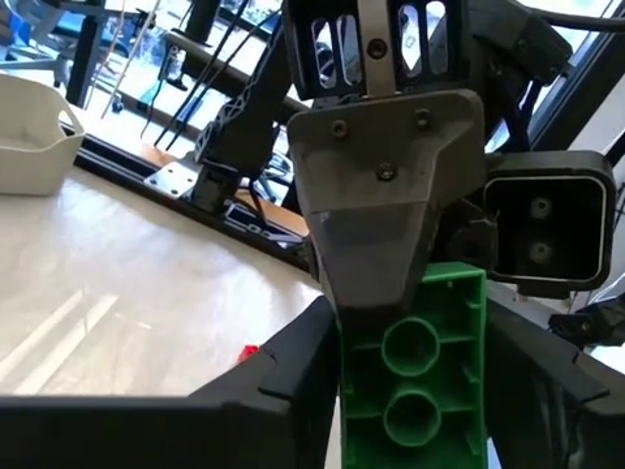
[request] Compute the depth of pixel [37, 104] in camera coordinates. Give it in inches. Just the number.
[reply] 21.4
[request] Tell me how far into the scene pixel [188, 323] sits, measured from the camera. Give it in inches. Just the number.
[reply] 17.0
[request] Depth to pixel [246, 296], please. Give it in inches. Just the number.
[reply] 20.0
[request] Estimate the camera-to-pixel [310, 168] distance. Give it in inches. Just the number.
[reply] 4.7
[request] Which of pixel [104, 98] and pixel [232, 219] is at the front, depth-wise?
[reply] pixel [232, 219]
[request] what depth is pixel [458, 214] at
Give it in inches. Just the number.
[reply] 6.1
